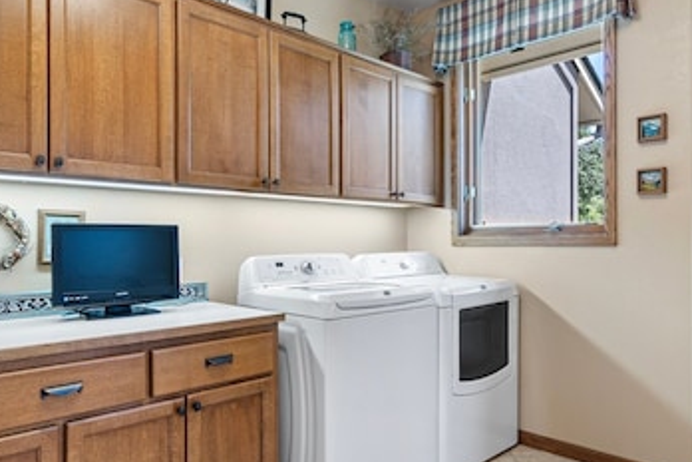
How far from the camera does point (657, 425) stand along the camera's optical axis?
245 cm

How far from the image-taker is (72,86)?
1882mm

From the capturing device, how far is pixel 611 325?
2.61m

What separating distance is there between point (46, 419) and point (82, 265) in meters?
0.62

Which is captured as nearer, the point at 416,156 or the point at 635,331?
the point at 635,331

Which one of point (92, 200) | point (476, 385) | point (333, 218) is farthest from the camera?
point (333, 218)

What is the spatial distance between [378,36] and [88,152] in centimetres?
210

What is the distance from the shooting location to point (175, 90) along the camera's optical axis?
6.99ft

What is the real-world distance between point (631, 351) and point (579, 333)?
269 mm

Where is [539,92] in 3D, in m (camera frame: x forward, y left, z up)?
(3.09, -1.17, 0.83)

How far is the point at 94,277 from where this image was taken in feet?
6.49

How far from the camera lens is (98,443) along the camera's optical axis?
1.59 m

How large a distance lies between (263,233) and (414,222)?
120 centimetres

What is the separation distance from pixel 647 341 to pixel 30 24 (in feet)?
9.55

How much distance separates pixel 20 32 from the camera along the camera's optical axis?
1.77 m

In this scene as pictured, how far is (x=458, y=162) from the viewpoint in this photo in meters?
3.33

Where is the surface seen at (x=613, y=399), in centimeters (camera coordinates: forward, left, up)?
(260, -139, -87)

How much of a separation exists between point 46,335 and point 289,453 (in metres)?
1.08

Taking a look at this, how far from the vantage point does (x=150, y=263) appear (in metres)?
2.13

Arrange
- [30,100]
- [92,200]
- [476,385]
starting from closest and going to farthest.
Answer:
[30,100]
[92,200]
[476,385]

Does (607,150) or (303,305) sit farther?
(607,150)

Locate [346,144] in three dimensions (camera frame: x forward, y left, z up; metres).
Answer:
(2.80, -0.01, 0.46)
